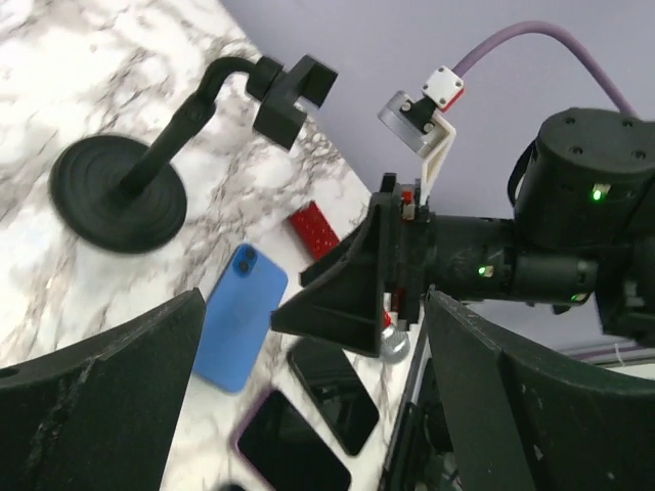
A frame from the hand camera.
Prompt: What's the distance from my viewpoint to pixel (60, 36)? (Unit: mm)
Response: about 366 mm

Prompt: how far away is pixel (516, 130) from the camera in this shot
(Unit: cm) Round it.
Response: about 55 cm

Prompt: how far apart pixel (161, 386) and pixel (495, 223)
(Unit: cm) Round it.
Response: about 22 cm

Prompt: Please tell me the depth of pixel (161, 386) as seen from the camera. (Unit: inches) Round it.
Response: about 4 in

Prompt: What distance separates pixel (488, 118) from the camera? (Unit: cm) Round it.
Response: about 56 cm

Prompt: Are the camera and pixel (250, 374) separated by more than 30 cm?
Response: yes

